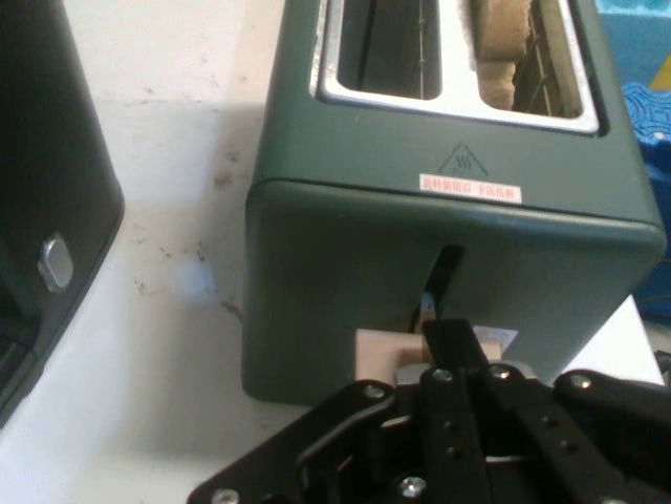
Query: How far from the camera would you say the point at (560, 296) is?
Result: ~0.207 m
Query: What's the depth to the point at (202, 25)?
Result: ~0.466 m
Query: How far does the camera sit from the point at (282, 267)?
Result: ~0.204 m
